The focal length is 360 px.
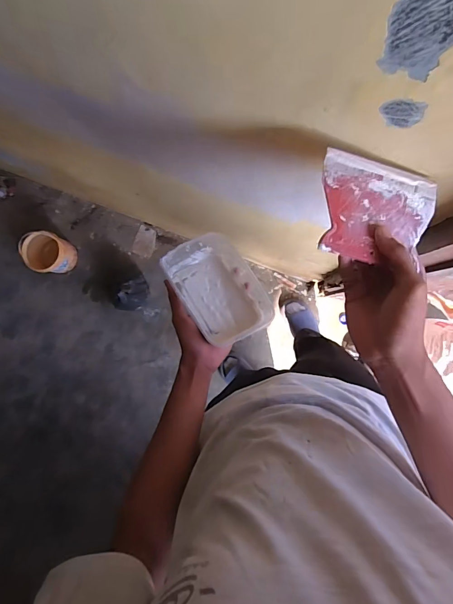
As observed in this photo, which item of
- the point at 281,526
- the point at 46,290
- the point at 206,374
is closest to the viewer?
the point at 281,526

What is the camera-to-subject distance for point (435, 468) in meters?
0.345

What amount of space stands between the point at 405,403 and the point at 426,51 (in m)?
0.292

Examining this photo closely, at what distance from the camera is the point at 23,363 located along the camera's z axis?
1.468m

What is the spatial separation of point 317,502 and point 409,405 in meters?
0.133

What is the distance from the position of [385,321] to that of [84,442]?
4.900 feet

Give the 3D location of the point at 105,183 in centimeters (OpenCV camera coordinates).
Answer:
(-33.7, -33.0, 100.3)

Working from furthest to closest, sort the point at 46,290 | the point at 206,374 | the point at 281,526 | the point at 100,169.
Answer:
the point at 46,290 → the point at 100,169 → the point at 206,374 → the point at 281,526

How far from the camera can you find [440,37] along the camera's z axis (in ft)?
0.725

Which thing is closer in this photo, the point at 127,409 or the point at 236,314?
the point at 236,314

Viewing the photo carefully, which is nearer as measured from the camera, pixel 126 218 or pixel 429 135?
pixel 429 135

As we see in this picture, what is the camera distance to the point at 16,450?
59.23 inches

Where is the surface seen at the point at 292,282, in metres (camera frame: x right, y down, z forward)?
(0.263, -0.077, 1.442)

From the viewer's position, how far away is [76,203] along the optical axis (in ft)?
5.032

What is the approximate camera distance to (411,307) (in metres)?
0.325

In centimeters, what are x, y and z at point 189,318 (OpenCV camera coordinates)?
(-5.5, 2.4, 53.3)

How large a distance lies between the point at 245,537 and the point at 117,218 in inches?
55.85

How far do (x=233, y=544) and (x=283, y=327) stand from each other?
3.840 feet

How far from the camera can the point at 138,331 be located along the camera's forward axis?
1.495 m

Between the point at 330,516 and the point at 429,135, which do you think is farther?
the point at 429,135

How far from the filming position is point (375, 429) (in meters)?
0.443

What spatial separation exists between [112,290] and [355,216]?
1284 millimetres

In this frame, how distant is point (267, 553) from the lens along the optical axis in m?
0.252
